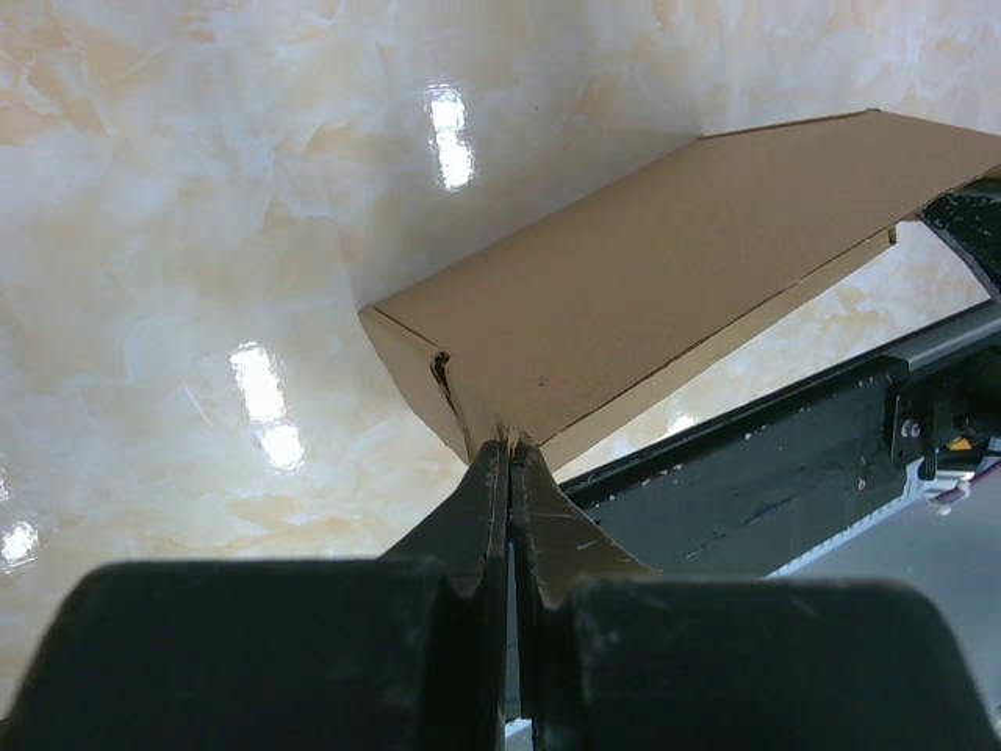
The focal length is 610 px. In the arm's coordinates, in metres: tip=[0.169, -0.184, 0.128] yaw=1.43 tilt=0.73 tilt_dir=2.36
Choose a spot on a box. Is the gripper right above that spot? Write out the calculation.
Box: at (551, 337)
Where the gripper would land: (463, 416)
Offset right in the picture ≈ 0.020 m
Offset up in the picture ≈ 0.024 m
Picture right, in the arm's axes = (cos(yaw), sin(yaw)) = (cos(1.43), sin(1.43)) = (0.140, 0.990)
Picture up, in the arm's axes = (-sin(yaw), cos(yaw)) = (-0.990, 0.140)
Move = offset right × picture right + offset up × picture up = 0.020 × (0.140, 0.990) + 0.024 × (-0.990, 0.140) = (-0.021, 0.023) m
Target = tip + move = (0.169, -0.184) + (-0.021, 0.023) = (0.148, -0.161) m
Distance to move = √((-0.021)² + 0.023²) = 0.031 m
Lined up (within 0.02 m)? 0.031 ≥ 0.02, so no
